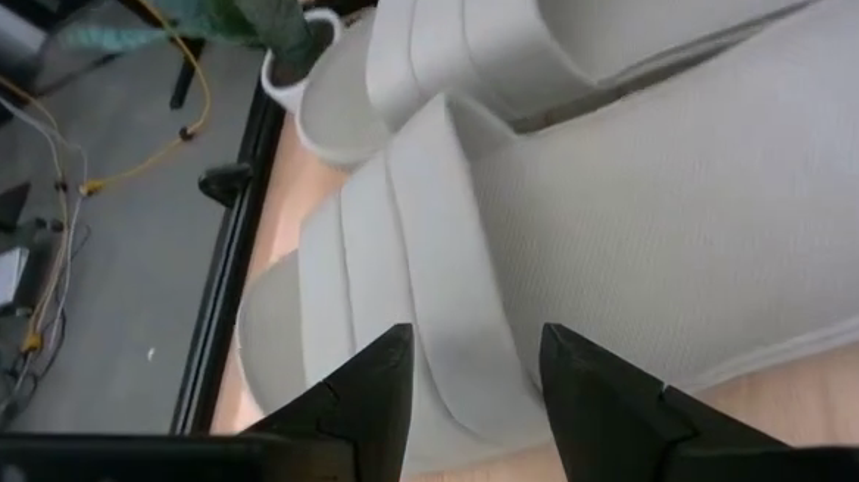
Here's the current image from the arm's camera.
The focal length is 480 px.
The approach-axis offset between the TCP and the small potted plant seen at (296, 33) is 0.36 m.
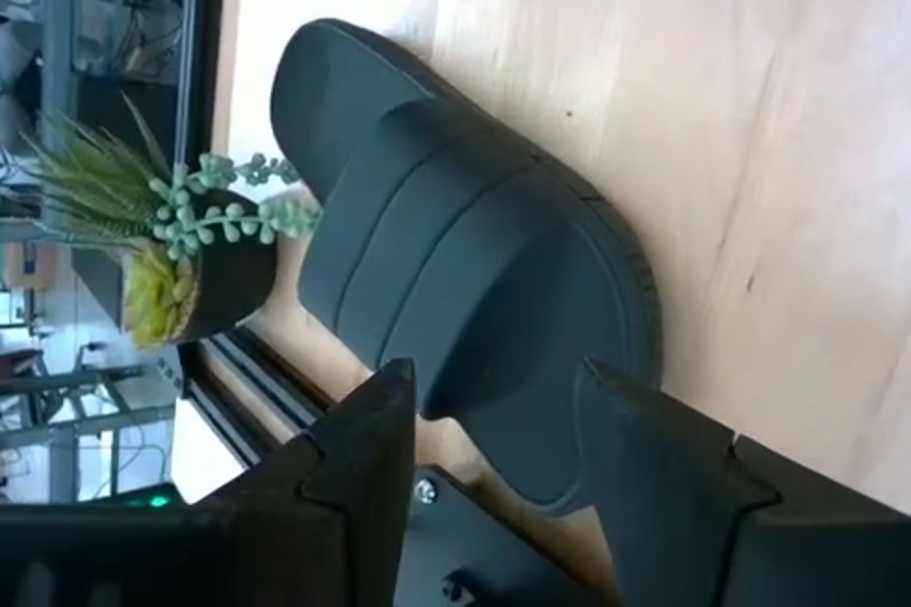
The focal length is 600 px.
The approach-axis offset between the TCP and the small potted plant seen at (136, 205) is 0.24 m.
